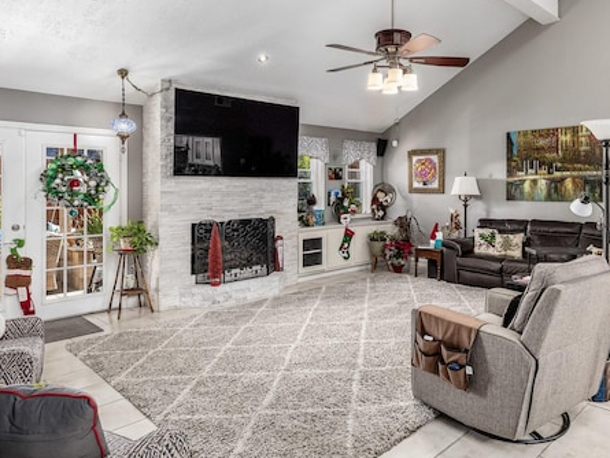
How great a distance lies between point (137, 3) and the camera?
403 centimetres

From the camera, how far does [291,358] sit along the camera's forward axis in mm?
3814

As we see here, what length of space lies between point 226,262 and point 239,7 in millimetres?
2839

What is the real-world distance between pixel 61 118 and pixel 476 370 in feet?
15.7

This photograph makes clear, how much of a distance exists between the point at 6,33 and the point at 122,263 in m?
2.46

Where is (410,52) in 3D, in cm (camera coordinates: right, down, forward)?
(84, -140, 371)

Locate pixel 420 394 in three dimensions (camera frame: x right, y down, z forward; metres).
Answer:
(0.71, 1.01, 2.83)

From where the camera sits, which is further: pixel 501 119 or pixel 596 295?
pixel 501 119

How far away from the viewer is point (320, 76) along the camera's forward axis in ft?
20.0

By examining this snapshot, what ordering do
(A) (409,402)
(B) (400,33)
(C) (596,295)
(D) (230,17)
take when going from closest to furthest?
(C) (596,295), (A) (409,402), (B) (400,33), (D) (230,17)

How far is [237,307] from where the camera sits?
17.9ft

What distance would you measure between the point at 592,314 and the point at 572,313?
0.80 ft

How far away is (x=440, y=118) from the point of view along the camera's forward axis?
24.9ft

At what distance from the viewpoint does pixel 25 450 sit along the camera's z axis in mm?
1218

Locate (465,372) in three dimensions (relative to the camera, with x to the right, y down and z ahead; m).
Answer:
(0.84, 0.75, 2.40)

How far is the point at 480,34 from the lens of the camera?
20.7 ft

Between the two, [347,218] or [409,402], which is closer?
[409,402]

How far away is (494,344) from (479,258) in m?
4.23

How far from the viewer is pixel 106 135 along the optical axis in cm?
545

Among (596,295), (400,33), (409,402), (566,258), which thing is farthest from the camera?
(566,258)

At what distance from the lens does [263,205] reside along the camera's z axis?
6245 mm

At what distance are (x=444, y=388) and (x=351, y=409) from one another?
0.61 m

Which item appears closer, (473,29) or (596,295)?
(596,295)
